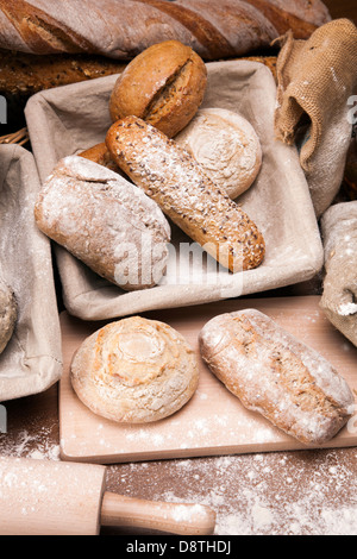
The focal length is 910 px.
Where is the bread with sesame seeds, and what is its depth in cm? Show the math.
Pixel: (186, 194)
Edge pixels: (114, 124), (258, 264)
Size in the image = sqrt((258 - 114)**2 + (264 - 124)**2) = 201 px
True size ~ 19.0 cm
Depth = focal length * true size / size in the image = 910 * 19.0 / 201 = 86.0 cm
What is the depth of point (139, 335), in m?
0.812
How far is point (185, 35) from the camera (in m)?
0.943
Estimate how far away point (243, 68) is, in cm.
94.7
